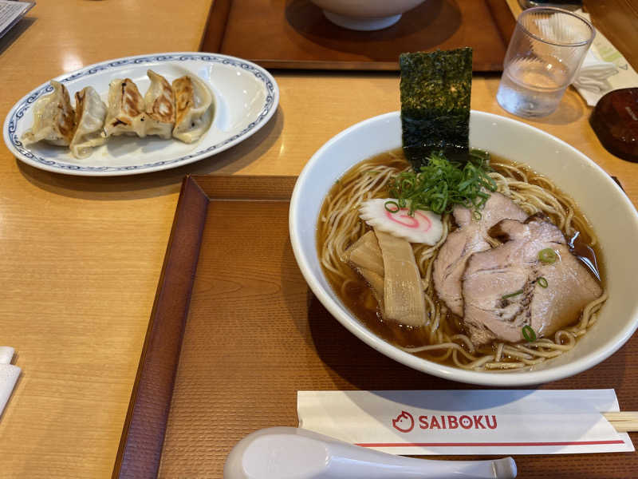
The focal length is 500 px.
real distance the pan-fried dumpling at (159,106) to the gyoza dumpling at (88,122) (inches) ... 2.3
the pan-fried dumpling at (159,106) depth (inches) ... 16.2
the chashu pork slice at (520,287) depth (from camera) (inches) ... 11.6
farther item, the clear glass tumbler vs the white paper item at (466,421) ... clear glass tumbler
distance the chashu pork slice at (520,287) to the white paper item at (466,421) (inches) ... 3.3
the gyoza dumpling at (88,122) z-depth (inches) ... 15.8
the spot at (436,274) or the spot at (17,126) in front ... spot at (436,274)
camera-to-spot at (409,320) distance (inches) ... 11.3
